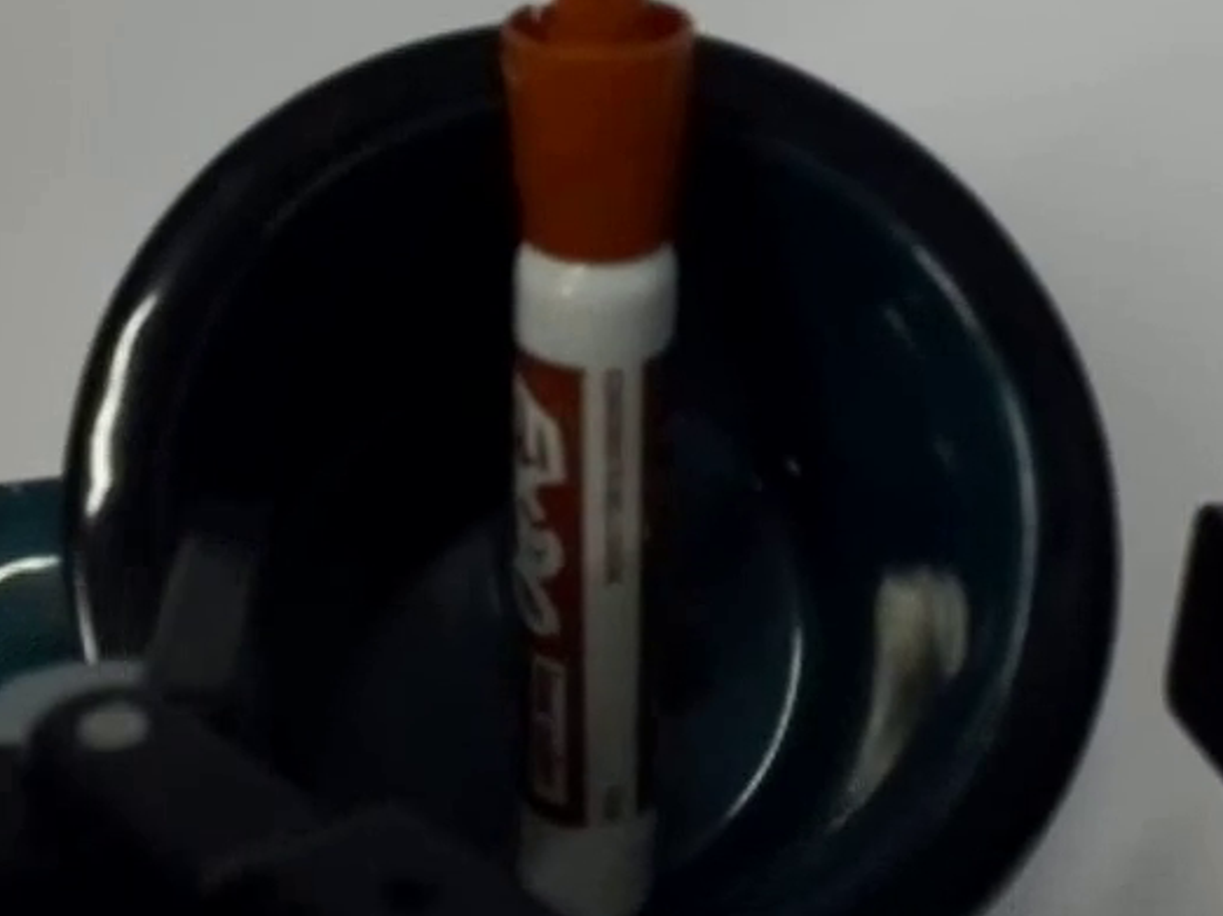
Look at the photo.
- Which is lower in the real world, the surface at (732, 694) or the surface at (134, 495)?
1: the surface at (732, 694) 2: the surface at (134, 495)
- 1
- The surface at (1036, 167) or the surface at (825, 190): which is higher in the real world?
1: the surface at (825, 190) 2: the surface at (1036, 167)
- 1
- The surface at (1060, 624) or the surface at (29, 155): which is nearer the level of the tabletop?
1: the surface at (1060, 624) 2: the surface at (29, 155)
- 2
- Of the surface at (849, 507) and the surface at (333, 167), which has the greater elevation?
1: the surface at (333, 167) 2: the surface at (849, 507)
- 1
